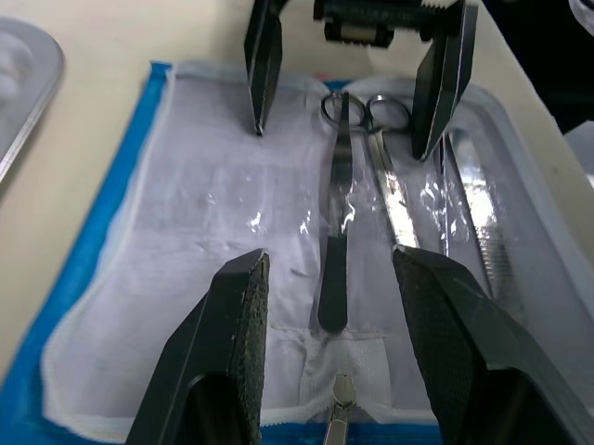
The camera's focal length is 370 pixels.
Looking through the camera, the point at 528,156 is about seventeen centimetres away.
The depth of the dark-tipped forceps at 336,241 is thirteen centimetres.
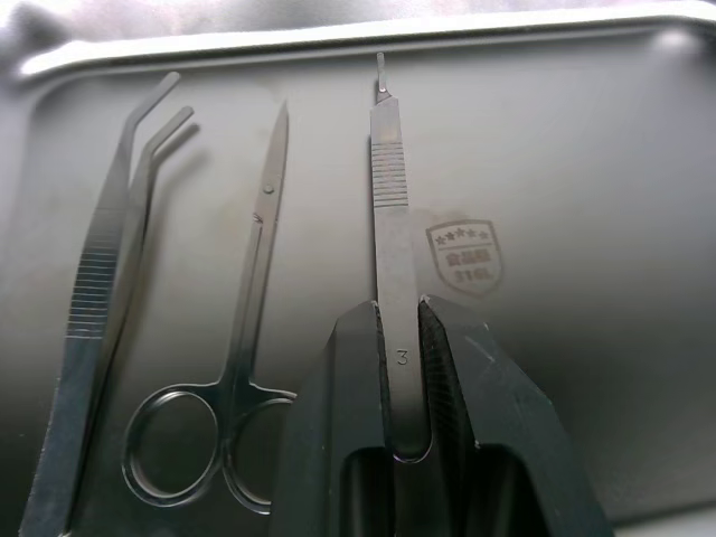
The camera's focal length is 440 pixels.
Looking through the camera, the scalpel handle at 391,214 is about eleven centimetres away.
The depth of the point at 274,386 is ten centimetres.
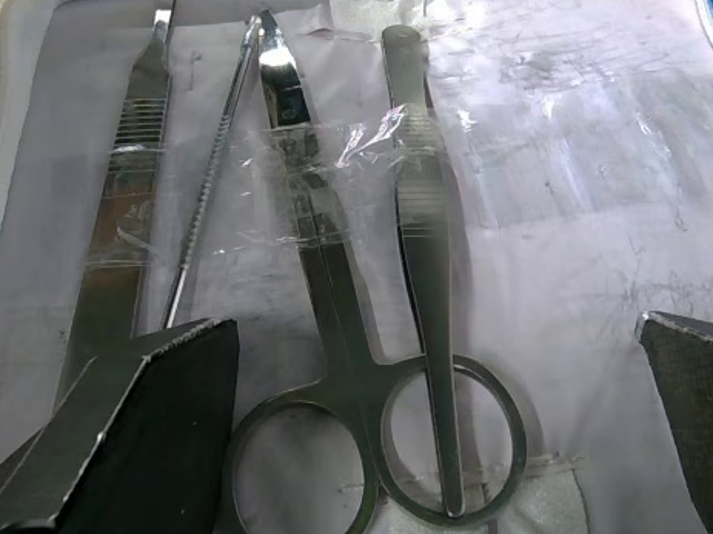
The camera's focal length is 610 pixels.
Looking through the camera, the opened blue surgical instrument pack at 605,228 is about twelve centimetres away.
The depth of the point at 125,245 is twelve centimetres.
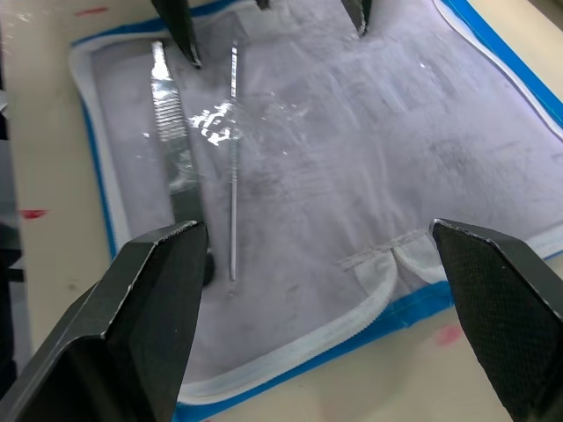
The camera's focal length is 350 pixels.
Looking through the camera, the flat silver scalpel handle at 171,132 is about fourteen centimetres away.
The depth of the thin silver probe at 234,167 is thirteen centimetres.
